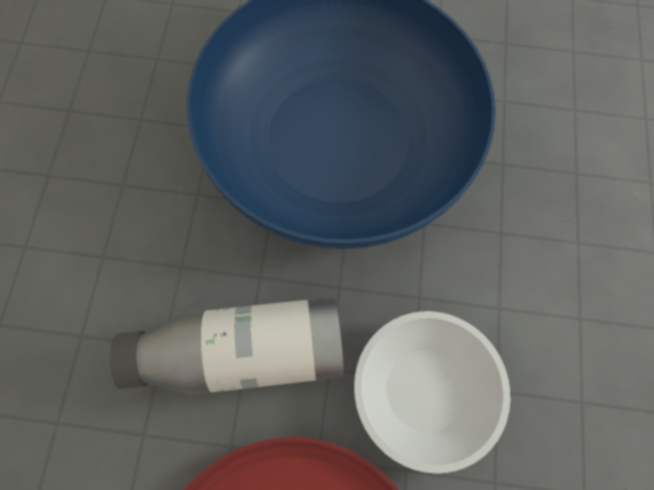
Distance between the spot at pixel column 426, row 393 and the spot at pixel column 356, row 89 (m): 0.21 metres
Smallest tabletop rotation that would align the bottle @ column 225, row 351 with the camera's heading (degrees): 80°
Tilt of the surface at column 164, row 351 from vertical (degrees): 69°
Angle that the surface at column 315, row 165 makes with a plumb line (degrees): 90°
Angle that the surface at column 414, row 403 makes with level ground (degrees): 0°
